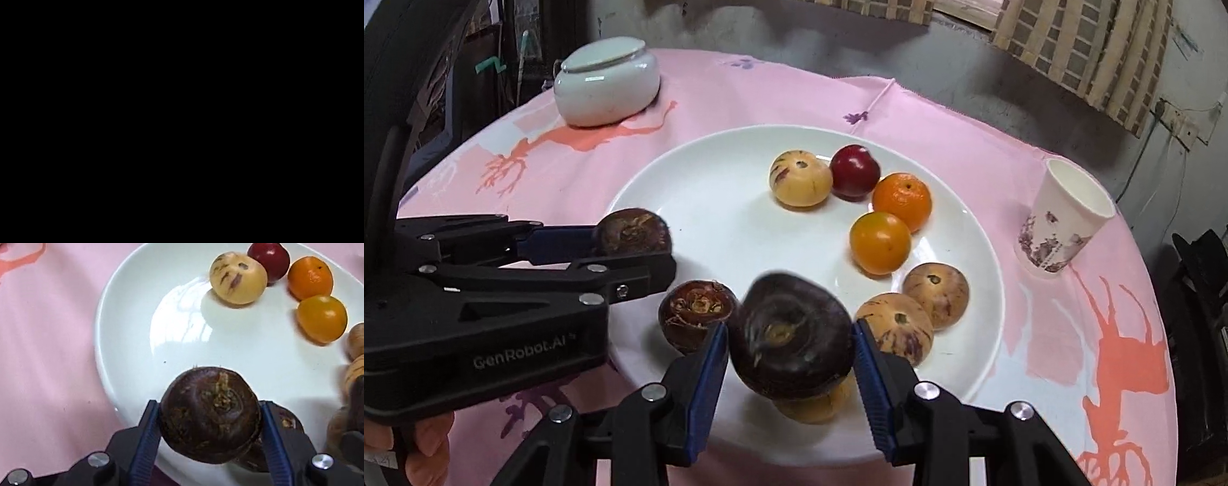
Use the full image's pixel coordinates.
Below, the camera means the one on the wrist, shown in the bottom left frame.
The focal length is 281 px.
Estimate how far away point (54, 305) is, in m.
0.19
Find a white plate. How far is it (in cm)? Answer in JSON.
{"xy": [145, 338], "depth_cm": 18.4}
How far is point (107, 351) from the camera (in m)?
0.15
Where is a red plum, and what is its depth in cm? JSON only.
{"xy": [269, 257], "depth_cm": 23.4}
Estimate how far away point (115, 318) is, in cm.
16.8
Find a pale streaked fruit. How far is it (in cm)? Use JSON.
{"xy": [236, 278], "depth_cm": 20.5}
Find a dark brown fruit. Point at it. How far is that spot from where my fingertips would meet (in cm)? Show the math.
Where the fingertips would meet: at (209, 408), depth ≈ 13.1 cm
Dark brown fruit: at (209, 414), depth ≈ 10.1 cm
Forward = object depth − fingertip depth = 10.1 − 13.1 = -3.0 cm
Right of the fingertips ≈ 0.0 cm
Down from the fingertips ≈ -0.6 cm
Total distance = √(forward² + right² + down²) = √((-3.0)² + 0.0² + (-0.6)²) = 3.1 cm
